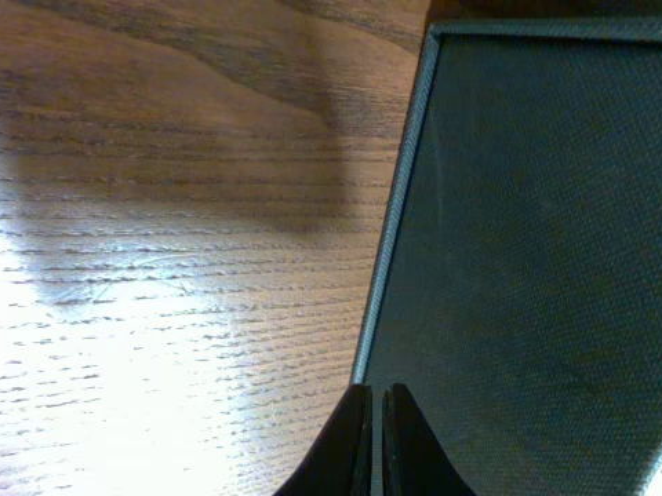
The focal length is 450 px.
I'd like the distance from the camera to pixel column 439, row 102. Report lengths in m. Leave out the unit.
0.105

what depth is pixel column 450, row 403 at
Report lengths in m. Leave out the unit.
0.104

Can you tell how far pixel column 338, row 266 is from the camera? Report lengths in m. Leave out the unit.
0.124

